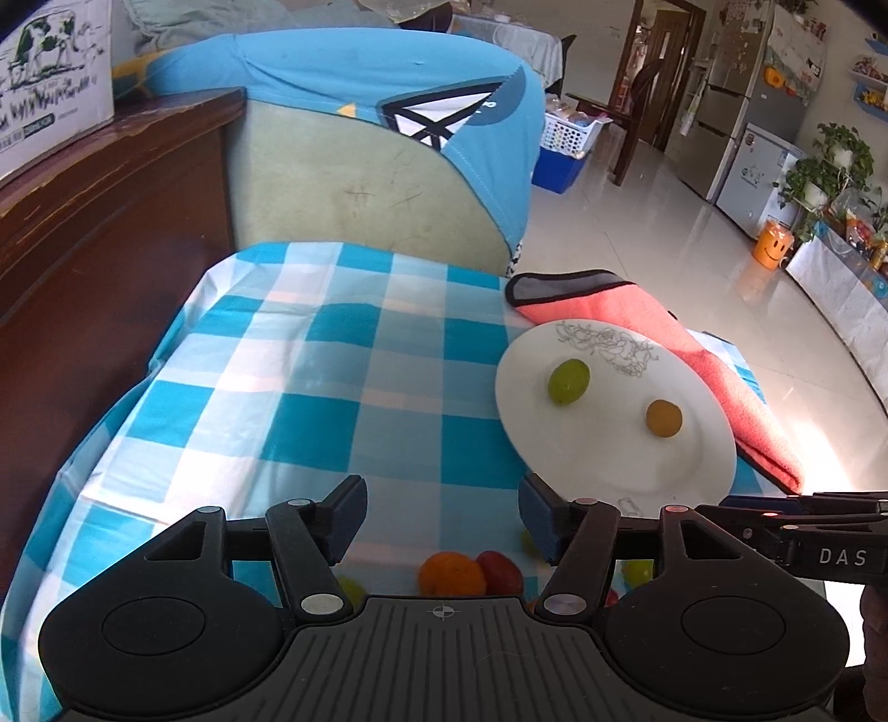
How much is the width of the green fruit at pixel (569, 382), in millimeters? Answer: 27
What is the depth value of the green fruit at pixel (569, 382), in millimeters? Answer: 288
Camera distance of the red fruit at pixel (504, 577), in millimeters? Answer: 192
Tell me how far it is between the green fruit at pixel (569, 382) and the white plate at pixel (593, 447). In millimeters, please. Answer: 50
